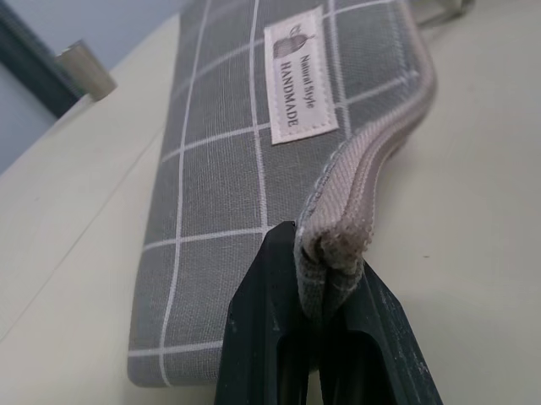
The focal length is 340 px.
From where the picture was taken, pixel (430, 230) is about 4 inches away.
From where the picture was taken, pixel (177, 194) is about 5 inches away.
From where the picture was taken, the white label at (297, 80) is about 5 inches away.
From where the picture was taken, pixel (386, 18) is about 5 inches away.
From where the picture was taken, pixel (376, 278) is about 3 inches away.
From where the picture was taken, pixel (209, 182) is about 5 inches away.
